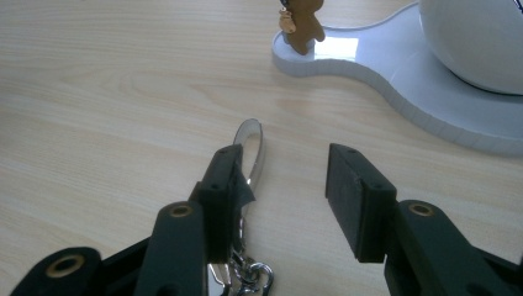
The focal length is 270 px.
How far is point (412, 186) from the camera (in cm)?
17.0
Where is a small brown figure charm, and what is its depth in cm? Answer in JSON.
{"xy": [300, 25], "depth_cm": 21.0}
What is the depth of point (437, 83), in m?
0.195
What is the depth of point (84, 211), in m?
0.194
